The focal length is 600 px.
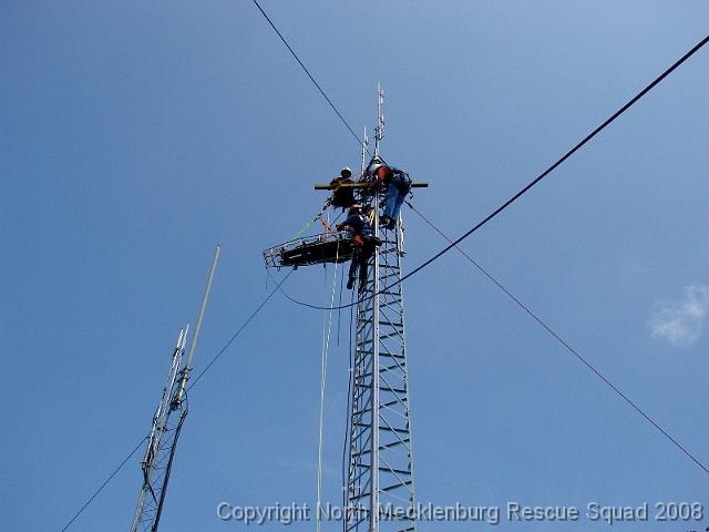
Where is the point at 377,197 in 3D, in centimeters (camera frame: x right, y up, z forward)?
(74, 222, 1948)

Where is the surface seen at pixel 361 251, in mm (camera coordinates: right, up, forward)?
(228, 473, 18859)

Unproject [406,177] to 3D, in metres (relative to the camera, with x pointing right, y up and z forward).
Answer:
(1.65, 2.82, 19.11)

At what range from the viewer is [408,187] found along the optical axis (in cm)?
1923

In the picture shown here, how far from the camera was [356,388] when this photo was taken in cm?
1692

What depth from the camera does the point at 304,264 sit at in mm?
21859

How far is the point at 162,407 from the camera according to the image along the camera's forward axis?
30.0 meters

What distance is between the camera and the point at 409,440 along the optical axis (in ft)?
52.4

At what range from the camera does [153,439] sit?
2889 centimetres

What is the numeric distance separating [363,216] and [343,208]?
1.45 m

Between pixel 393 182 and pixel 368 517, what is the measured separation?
9.93 m

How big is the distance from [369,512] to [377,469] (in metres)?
1.07

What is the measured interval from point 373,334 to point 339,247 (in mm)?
5090

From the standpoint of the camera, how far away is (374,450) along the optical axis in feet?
47.4

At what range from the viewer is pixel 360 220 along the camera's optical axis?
63.0 ft

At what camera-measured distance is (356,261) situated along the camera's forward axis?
19.2 m

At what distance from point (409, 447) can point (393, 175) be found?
27.4 feet

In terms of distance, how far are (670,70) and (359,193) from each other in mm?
13660
